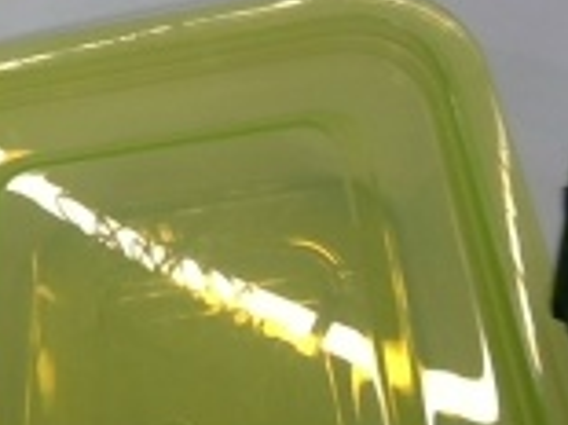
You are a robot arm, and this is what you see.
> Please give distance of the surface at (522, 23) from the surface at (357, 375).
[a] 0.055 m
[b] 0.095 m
[b] 0.095 m
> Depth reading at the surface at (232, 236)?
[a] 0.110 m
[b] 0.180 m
[b] 0.180 m
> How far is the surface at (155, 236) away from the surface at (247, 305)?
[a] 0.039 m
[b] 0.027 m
[b] 0.027 m
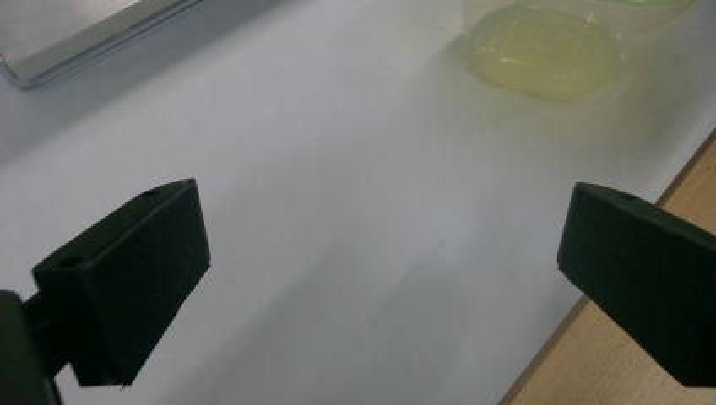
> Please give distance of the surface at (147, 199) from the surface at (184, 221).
0.009 m
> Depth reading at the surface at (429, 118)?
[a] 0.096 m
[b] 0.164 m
[b] 0.164 m
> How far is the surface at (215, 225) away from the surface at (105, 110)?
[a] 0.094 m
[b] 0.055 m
[a] 0.094 m
